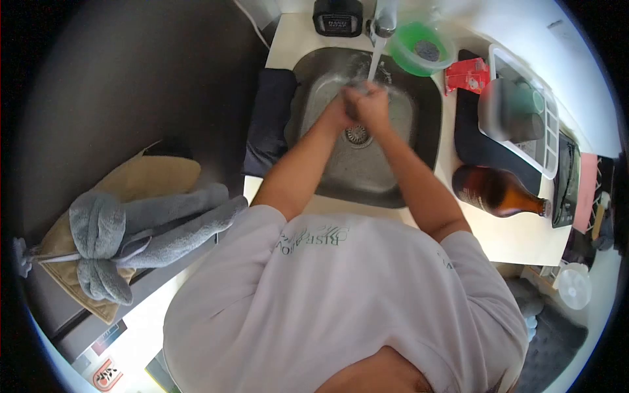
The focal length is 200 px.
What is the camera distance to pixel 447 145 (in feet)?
1.286

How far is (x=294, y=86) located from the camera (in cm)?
45.3

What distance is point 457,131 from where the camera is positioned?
377 mm

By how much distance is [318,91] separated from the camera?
0.586 meters

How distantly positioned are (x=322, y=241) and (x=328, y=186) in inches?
17.53

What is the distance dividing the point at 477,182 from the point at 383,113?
9.23 inches

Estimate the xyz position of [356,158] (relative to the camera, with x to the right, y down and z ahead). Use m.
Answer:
(0.121, -0.150, 0.634)

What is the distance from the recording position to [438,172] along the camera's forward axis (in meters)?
0.414

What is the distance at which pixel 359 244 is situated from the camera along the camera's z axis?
0.209 metres

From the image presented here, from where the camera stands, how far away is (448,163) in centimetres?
40.0

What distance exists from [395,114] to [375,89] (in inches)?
13.37

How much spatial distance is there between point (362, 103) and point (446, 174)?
0.859ft

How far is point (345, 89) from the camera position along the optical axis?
344mm

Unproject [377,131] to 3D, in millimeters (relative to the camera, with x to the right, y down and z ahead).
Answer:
(105, -132, 336)

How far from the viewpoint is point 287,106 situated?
45.5 centimetres

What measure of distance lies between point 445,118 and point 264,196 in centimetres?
44.3

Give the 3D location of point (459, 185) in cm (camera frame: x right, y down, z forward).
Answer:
(31.5, -4.2, 37.2)
